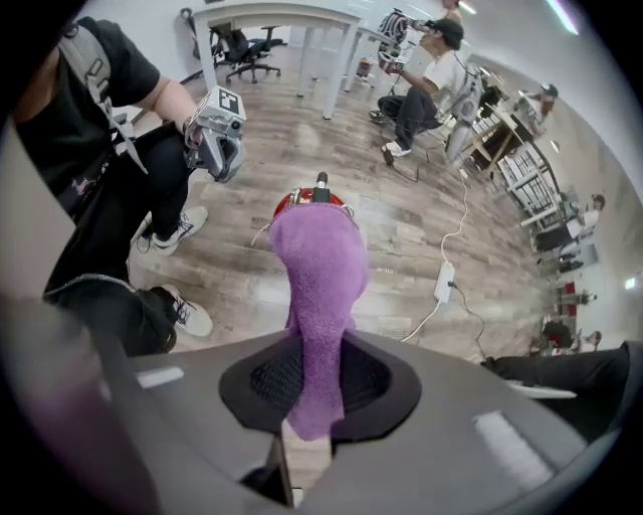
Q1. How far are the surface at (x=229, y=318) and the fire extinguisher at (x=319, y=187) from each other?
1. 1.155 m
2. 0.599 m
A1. 2.

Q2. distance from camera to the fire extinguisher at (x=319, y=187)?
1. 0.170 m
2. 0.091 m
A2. 1.

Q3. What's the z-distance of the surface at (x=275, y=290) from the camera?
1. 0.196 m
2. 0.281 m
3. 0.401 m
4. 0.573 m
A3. 4.

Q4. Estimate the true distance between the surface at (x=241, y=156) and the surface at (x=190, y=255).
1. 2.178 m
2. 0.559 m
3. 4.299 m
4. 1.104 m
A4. 2.

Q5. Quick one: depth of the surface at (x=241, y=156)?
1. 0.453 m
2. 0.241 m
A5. 2.

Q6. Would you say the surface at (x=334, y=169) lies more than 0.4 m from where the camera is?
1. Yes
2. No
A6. 1.

